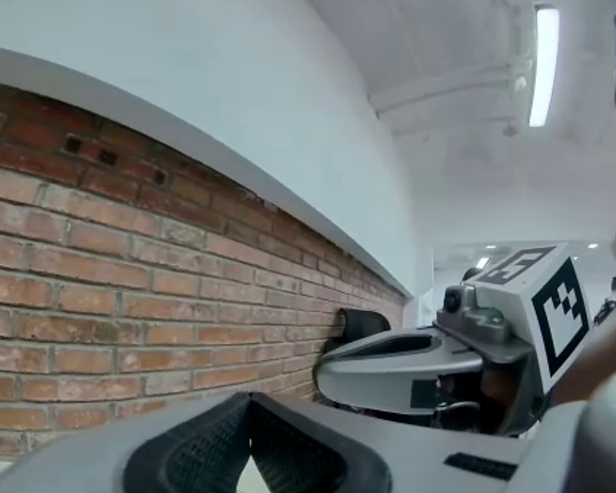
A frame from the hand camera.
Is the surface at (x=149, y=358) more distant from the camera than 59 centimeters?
no
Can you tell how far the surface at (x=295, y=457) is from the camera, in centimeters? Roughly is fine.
6 centimeters
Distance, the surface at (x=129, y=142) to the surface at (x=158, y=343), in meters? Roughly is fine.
0.45 meters
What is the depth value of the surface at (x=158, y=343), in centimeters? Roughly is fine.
36 centimeters
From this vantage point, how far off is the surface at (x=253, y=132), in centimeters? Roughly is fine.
50 centimeters
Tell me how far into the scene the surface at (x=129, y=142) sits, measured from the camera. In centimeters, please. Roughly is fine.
36 centimeters
